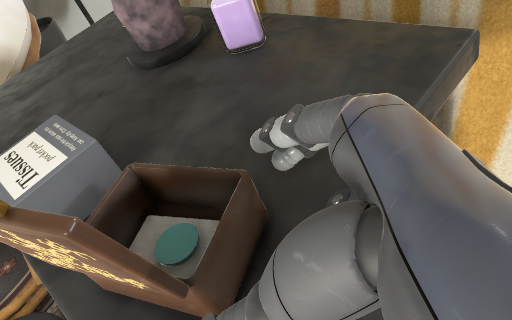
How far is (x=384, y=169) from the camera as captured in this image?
101mm

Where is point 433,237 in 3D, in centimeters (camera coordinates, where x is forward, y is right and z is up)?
(7.8, 3.6, -1.6)

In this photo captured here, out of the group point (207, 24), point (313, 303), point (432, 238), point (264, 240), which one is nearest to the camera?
point (432, 238)

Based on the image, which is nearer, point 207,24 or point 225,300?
point 225,300

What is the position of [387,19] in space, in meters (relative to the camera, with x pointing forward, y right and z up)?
(0.423, 0.144, 0.153)

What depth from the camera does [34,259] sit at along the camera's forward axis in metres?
0.275

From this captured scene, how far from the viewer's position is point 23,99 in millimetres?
495

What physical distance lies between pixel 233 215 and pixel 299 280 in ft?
0.314

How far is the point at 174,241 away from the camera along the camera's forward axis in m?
0.225

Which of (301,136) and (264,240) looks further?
(264,240)

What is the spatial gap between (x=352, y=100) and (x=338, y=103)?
0.49 inches

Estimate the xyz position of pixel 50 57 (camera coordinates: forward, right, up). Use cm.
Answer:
(57.8, -30.6, 15.3)

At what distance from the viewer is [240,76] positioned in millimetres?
362

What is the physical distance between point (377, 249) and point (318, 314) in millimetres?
26

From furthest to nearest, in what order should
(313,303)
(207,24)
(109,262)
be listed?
1. (207,24)
2. (109,262)
3. (313,303)

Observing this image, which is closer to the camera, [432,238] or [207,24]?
[432,238]

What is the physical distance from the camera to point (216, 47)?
1.381 feet

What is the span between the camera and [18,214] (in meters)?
0.126

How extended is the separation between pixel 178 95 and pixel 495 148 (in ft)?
1.081

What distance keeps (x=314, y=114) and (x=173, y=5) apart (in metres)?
0.320

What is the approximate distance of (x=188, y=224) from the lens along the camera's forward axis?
0.756 ft

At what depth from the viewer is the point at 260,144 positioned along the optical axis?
21.3cm

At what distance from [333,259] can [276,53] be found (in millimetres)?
301
